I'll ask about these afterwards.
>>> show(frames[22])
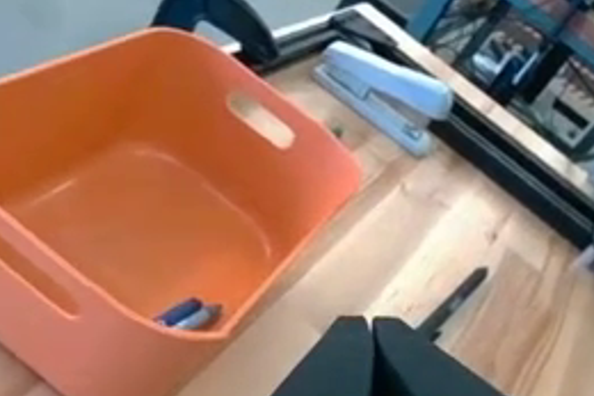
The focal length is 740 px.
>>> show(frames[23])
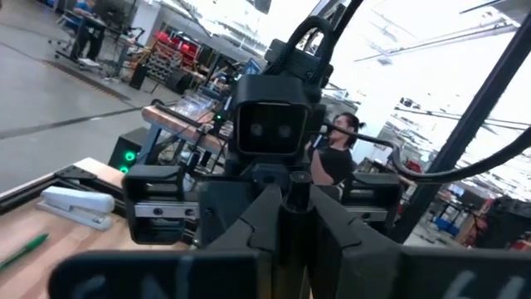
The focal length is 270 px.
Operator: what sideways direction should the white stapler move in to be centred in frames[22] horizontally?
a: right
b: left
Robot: b
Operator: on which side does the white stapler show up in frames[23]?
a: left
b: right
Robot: a
